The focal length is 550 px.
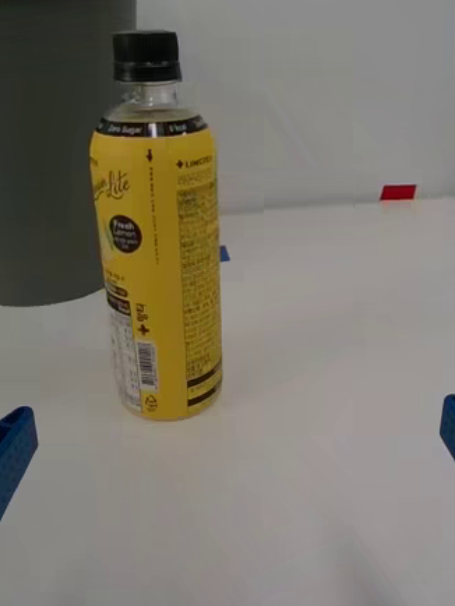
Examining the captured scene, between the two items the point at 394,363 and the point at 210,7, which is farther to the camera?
the point at 210,7

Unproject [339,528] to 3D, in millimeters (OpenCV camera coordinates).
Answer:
(52, 103, 257)

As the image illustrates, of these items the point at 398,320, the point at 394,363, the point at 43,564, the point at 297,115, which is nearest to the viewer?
the point at 43,564

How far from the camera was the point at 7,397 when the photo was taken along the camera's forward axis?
342 mm

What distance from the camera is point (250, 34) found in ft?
1.70

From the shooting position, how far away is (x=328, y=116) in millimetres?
579

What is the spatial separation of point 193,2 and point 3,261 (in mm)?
297

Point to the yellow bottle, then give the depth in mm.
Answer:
(158, 229), 259 mm

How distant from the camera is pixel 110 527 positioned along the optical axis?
0.26 metres

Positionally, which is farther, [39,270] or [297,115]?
[297,115]

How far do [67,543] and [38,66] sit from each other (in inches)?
11.01

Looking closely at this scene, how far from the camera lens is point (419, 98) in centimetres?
58.7

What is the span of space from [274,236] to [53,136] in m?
0.25

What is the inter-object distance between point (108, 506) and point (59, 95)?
0.26 meters

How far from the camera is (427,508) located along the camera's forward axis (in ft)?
0.87

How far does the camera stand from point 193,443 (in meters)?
0.31

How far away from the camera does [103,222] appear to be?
269 mm

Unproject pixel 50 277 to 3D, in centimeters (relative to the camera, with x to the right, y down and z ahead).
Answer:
(-13.7, -2.1, 42.8)
